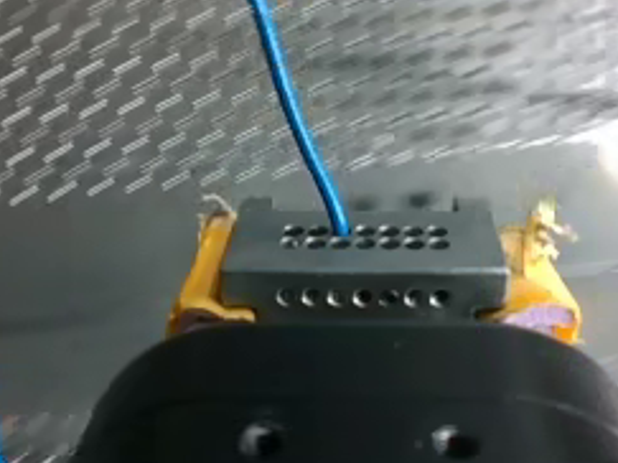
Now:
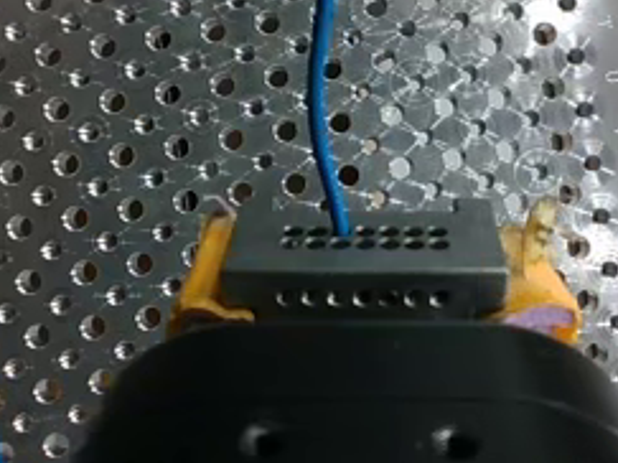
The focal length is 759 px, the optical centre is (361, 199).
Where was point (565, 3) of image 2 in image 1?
out of view
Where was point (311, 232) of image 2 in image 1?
on the gripper
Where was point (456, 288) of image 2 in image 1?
on the gripper
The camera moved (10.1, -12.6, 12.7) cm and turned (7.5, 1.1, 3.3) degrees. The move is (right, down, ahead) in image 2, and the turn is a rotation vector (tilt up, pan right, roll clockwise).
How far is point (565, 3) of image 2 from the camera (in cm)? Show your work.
Same point in image 1: out of view, so can't triangulate
Depth ≈ 28.4 cm
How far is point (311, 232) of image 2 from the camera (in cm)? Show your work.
Same point in image 1: it moves with the camera, so can't triangulate
Depth ≈ 12.4 cm
